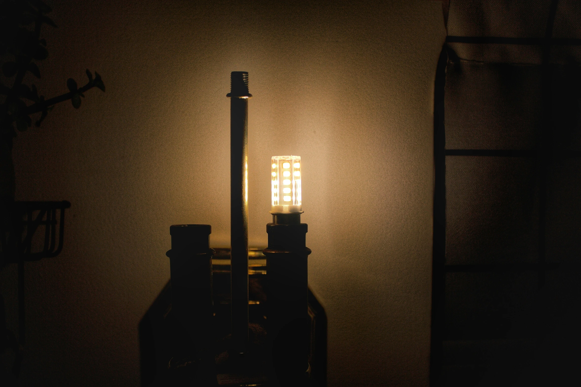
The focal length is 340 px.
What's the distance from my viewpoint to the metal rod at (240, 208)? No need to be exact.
218 mm
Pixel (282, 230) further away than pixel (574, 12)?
no
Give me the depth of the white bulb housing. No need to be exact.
241 mm
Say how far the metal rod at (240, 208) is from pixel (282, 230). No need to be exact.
31 mm
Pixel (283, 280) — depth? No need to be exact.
221 mm
